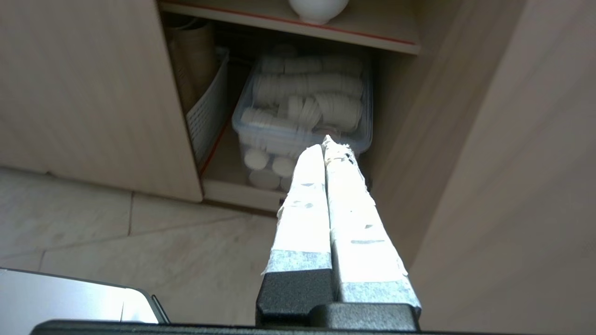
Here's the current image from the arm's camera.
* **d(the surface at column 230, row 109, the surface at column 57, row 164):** 482 millimeters
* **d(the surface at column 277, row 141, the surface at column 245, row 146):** 95 millimeters
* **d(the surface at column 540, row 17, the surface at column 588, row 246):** 193 millimeters
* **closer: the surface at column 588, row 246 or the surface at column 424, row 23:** The surface at column 588, row 246
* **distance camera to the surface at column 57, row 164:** 762 millimeters
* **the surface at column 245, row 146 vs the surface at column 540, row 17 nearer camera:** The surface at column 540, row 17
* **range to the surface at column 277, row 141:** 650 millimeters
